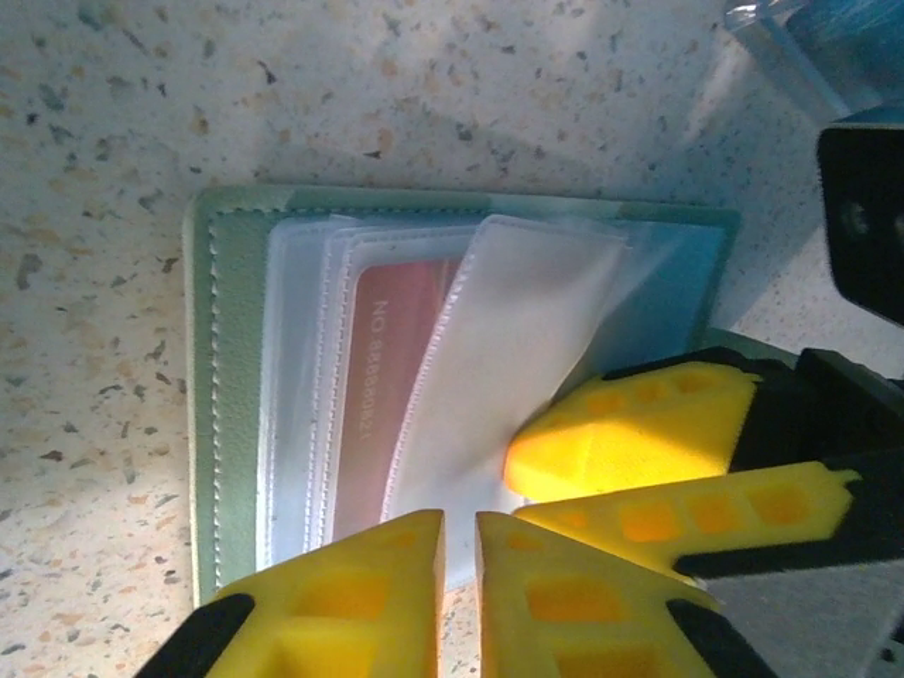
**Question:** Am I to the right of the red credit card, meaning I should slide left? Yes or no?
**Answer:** Yes.

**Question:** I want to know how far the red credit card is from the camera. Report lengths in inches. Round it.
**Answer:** 5

